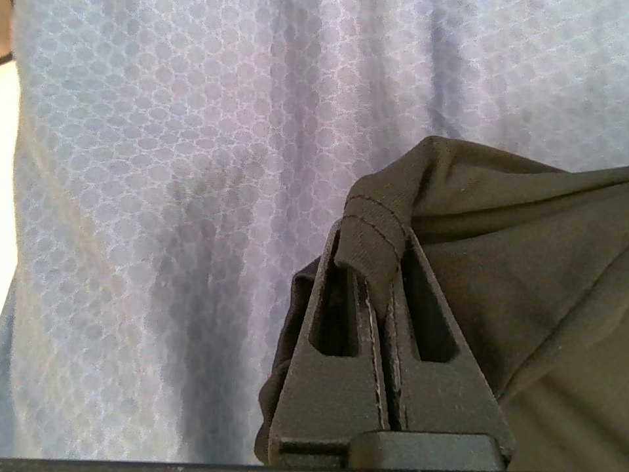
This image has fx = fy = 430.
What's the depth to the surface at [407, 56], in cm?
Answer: 15.8
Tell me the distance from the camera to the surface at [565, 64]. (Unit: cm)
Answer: 15.8
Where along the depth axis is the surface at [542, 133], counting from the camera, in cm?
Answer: 16.2
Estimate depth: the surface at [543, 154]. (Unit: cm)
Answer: 16.3
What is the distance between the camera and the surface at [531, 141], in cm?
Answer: 16.2
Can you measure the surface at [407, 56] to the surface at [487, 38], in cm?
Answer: 3.2
